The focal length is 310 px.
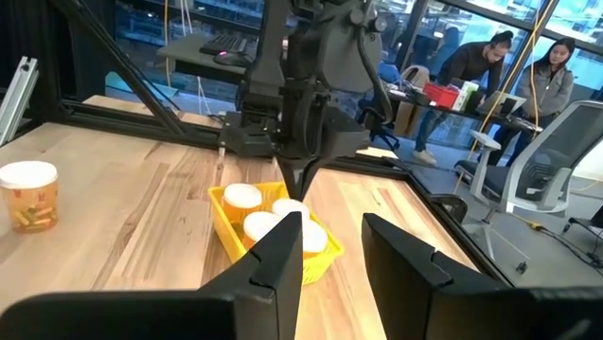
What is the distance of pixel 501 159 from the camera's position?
2.695 meters

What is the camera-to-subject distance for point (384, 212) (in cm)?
55.3

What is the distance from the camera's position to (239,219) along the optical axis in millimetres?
362

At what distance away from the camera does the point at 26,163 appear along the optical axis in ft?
1.068

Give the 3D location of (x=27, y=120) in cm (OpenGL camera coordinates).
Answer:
(-47.0, 8.5, -53.1)

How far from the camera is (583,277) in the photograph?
2142 mm

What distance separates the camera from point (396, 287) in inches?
2.93

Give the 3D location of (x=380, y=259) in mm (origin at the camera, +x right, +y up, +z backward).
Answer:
(22, -25, -85)

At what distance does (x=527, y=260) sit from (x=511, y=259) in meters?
0.167

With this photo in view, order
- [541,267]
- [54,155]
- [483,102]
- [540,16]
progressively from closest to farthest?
[54,155]
[541,267]
[483,102]
[540,16]

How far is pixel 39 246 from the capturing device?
31.9cm

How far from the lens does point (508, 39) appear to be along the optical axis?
2.589 m

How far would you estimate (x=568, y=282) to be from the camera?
202.6 cm

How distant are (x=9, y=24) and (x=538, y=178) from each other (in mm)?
2155

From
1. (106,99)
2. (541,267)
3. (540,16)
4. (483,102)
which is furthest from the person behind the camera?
(540,16)

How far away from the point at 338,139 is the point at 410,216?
1.046 ft

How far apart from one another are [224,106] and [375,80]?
273.8 centimetres

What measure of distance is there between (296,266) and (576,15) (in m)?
4.687

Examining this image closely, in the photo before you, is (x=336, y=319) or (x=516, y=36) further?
(x=516, y=36)

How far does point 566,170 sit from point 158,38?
3.478m

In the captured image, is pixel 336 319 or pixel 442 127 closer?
pixel 336 319

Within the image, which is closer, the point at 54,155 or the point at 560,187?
the point at 54,155

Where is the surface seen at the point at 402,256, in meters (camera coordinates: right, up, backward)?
(0.024, -0.020, -0.071)
